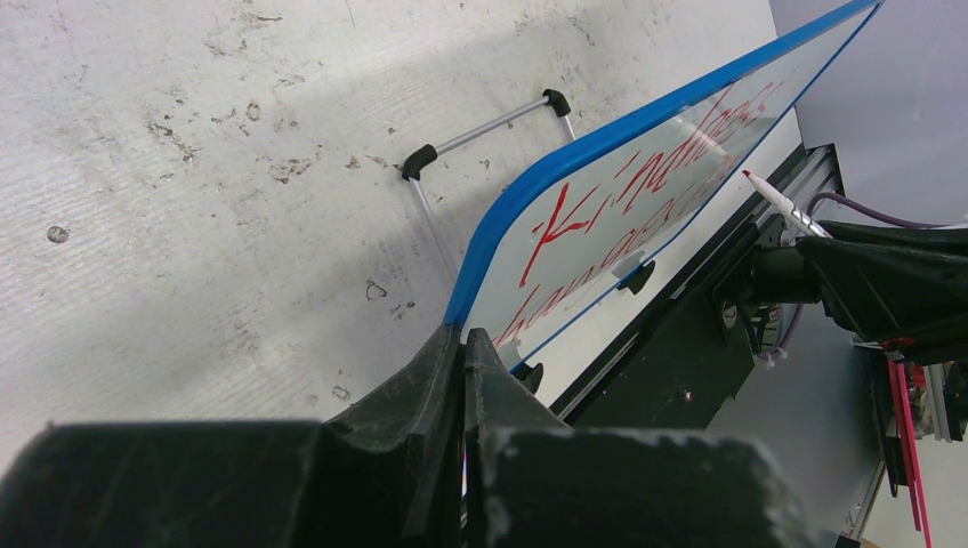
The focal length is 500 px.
Q: In a horizontally flipped, selfie-style version of this photo, is the white marker @ (798, 217) on the right or left?
A: left
Q: Suppose the image were accidentally flipped top-to-bottom. On which side of centre would the white marker @ (798, 217) then be, right or left?
A: right
